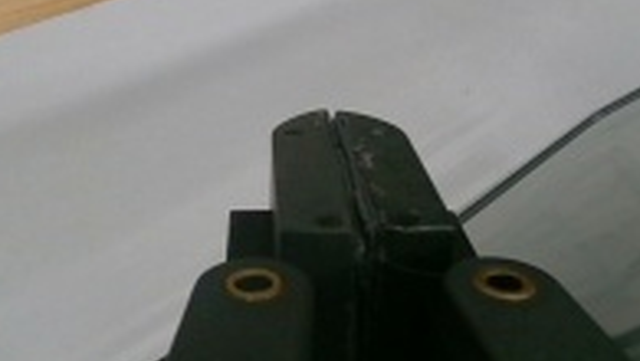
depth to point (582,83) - 13.8 inches.
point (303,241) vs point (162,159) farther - Point (162,159).
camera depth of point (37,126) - 9.0 inches.
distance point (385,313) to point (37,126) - 7.2 inches.
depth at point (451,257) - 3.2 inches.
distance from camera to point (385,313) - 3.2 inches.
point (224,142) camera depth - 10.1 inches.
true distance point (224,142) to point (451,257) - 7.2 inches.
